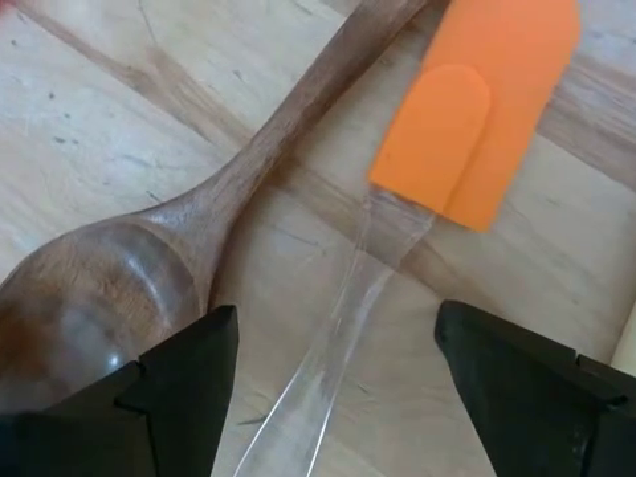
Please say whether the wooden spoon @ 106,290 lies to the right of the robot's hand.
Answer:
No.
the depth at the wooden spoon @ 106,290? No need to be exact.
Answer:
The camera depth at the wooden spoon @ 106,290 is 10 cm.
